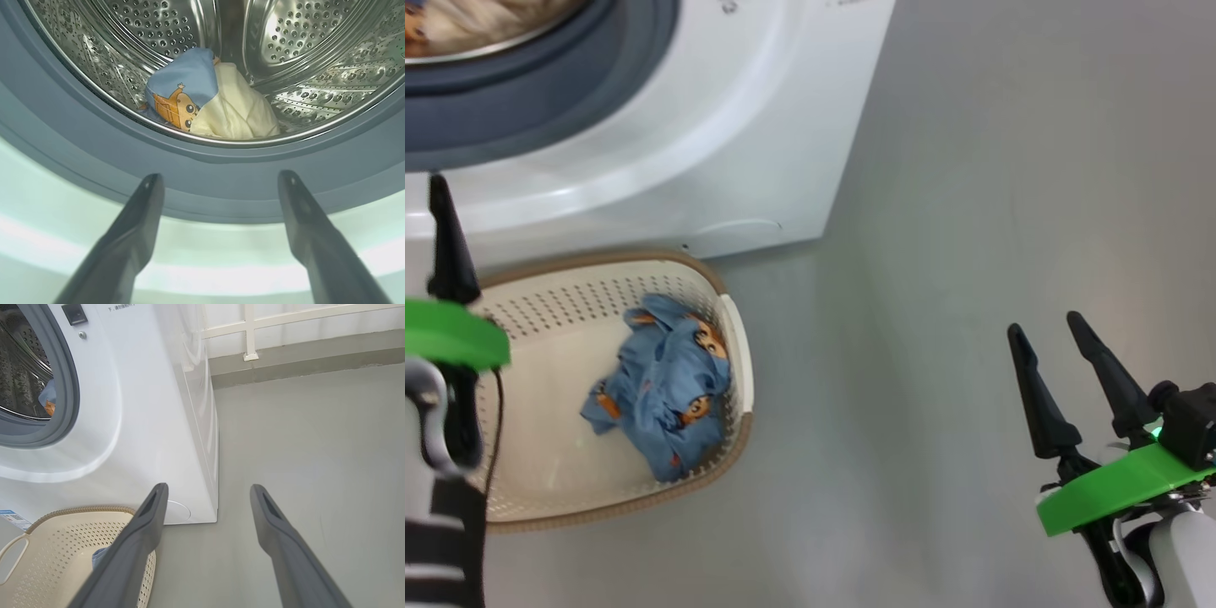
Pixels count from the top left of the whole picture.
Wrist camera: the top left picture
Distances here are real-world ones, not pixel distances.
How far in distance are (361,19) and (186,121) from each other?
1.029ft

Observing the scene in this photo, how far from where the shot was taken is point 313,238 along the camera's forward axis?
80 millimetres

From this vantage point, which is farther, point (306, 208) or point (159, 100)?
point (159, 100)

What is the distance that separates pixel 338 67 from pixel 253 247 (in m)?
0.312

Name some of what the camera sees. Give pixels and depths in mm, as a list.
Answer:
- grey-blue gasket (48,129): 161 mm

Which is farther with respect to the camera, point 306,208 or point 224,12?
point 224,12

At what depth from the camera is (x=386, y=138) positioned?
0.613 feet

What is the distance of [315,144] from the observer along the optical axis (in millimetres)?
225

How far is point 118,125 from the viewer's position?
0.709 feet

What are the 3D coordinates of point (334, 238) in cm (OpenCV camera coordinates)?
(3.5, 2.3, 7.7)

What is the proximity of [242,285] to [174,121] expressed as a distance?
15.9cm

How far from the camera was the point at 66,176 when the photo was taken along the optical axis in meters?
0.177

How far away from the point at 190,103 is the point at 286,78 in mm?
251

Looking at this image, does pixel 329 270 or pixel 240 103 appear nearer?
pixel 329 270

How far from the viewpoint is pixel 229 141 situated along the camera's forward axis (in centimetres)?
26.6

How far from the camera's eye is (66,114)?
0.180 metres

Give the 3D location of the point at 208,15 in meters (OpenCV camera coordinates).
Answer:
(0.009, -0.201, 0.414)

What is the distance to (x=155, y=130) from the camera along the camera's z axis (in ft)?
0.817
